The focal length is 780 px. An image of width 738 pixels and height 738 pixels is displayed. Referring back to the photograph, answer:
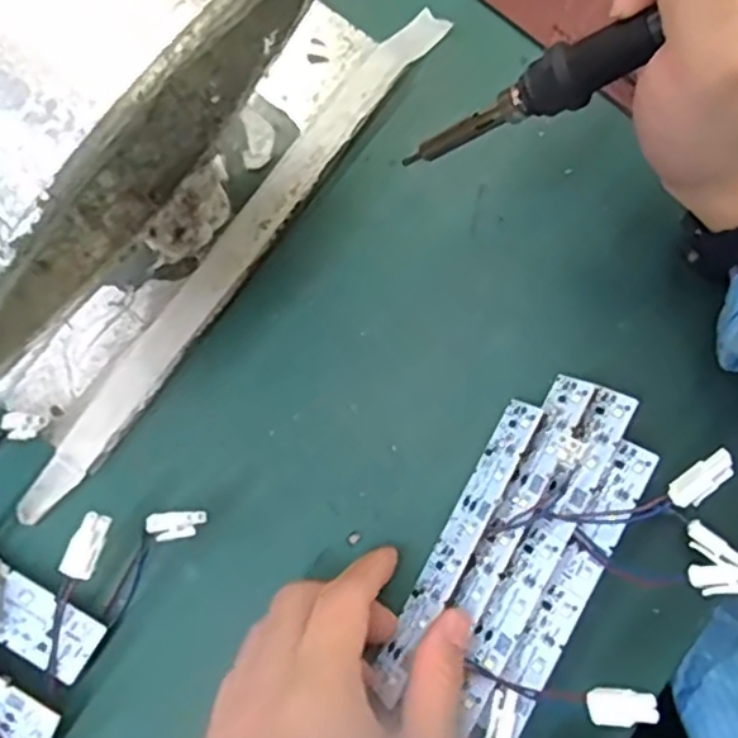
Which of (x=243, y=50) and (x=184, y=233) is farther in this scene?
(x=184, y=233)

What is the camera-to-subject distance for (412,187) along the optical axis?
1.127ft

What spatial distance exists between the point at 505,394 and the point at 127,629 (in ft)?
0.590

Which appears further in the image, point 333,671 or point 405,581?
point 405,581

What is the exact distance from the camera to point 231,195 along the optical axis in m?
0.350

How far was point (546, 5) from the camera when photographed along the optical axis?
35.0cm

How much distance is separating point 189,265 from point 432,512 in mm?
147

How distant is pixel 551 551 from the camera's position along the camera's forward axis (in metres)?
0.306

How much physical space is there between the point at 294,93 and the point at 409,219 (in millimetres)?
76

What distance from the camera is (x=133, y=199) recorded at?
31.9 cm

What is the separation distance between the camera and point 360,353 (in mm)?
344

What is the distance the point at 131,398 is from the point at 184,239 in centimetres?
6.9

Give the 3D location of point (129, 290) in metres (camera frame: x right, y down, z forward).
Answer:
(-0.098, -0.034, 0.349)

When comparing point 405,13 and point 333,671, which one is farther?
point 405,13

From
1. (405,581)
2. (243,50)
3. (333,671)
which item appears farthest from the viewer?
(405,581)

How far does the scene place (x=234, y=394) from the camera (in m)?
0.341

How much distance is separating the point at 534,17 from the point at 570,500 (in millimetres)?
221

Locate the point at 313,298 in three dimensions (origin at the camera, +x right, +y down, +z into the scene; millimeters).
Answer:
(-22, -31, 344)

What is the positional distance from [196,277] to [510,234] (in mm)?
137

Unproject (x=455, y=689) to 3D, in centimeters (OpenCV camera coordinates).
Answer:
(3.2, 11.4, 27.9)

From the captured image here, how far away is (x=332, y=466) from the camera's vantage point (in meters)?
0.340

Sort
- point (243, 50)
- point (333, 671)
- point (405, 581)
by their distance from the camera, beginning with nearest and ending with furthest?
point (333, 671), point (243, 50), point (405, 581)

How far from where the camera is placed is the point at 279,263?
1.132 ft
